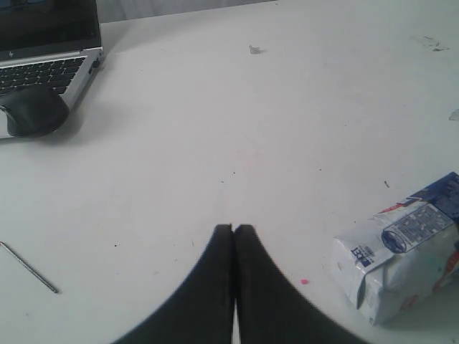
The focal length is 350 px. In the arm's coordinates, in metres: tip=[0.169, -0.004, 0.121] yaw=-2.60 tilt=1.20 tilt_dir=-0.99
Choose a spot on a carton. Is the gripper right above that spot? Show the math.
Carton: pixel (406, 254)
Going straight down, the gripper lands: below the image
Gap right in the image ≈ 0.087 m
Gap up in the image ≈ 0.038 m
Image right, in the arm's axes = (cos(yaw), sin(yaw)) = (cos(-2.60), sin(-2.60)) = (-0.857, -0.516)
Image up, in the arm's axes = (-sin(yaw), cos(yaw)) = (0.516, -0.857)
Move = gap right · image right + gap up · image up = 0.087 · (-0.857, -0.516) + 0.038 · (0.516, -0.857) = (-0.055, -0.077) m
New position = tip + move = (0.169, -0.004) + (-0.055, -0.077) = (0.114, -0.081) m
Length of the move = √((-0.055)² + (-0.077)²) = 0.095 m
Lined up (within 0.02 m)? 0.095 ≥ 0.02, so no
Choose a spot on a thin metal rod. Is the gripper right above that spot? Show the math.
Thin metal rod: pixel (29, 267)
Going straight down, the gripper lands: below the image
Gap right in the image ≈ -0.174 m
Gap up in the image ≈ 0.084 m
Image right, in the arm's axes = (cos(yaw), sin(yaw)) = (cos(-2.60), sin(-2.60)) = (-0.857, -0.516)
Image up, in the arm's axes = (-sin(yaw), cos(yaw)) = (0.516, -0.857)
Move = gap right · image right + gap up · image up = -0.174 · (-0.857, -0.516) + 0.084 · (0.516, -0.857) = (0.192, 0.018) m
New position = tip + move = (0.169, -0.004) + (0.192, 0.018) = (0.361, 0.014) m
Length of the move = √(0.192² + 0.018²) = 0.193 m
Lined up (within 0.02 m)? 0.193 ≥ 0.02, so no
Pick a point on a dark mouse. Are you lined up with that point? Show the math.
Dark mouse: pixel (31, 112)
Going straight down, the gripper lands: below the image
Gap right in the image ≈ -0.230 m
Gap up in the image ≈ 0.258 m
Image right, in the arm's axes = (cos(yaw), sin(yaw)) = (cos(-2.60), sin(-2.60)) = (-0.857, -0.516)
Image up, in the arm's axes = (-sin(yaw), cos(yaw)) = (0.516, -0.857)
Move = gap right · image right + gap up · image up = -0.230 · (-0.857, -0.516) + 0.258 · (0.516, -0.857) = (0.330, -0.102) m
New position = tip + move = (0.169, -0.004) + (0.330, -0.102) = (0.499, -0.106) m
Length of the move = √(0.330² + (-0.102)²) = 0.345 m
Lined up (within 0.02 m)? 0.345 ≥ 0.02, so no
